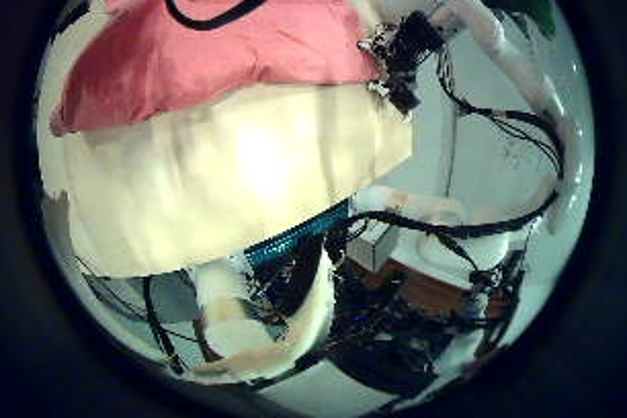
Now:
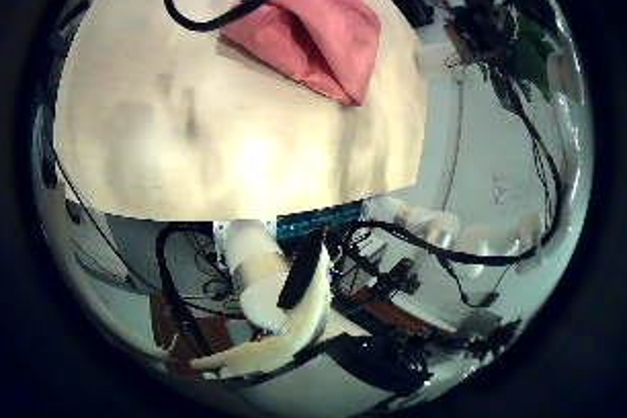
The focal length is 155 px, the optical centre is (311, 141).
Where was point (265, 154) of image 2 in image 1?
[188, 204]
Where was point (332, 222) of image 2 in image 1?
[317, 229]
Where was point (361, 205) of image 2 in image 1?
[350, 202]
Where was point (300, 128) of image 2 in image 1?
[214, 161]
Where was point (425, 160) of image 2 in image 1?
[422, 119]
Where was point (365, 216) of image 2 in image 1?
[356, 210]
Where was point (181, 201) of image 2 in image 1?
[147, 259]
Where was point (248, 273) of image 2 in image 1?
[208, 315]
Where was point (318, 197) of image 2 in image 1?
[276, 222]
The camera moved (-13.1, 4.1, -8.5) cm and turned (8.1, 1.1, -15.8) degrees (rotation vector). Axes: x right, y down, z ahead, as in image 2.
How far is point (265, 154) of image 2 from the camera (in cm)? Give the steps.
Match in image 1: (188, 204)
Lens distortion: too large to triangulate
Depth by eye: about 25.0 cm
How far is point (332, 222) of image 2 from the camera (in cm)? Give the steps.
Match in image 1: (317, 229)
Lens distortion: too large to triangulate
Depth by eye: about 44.6 cm
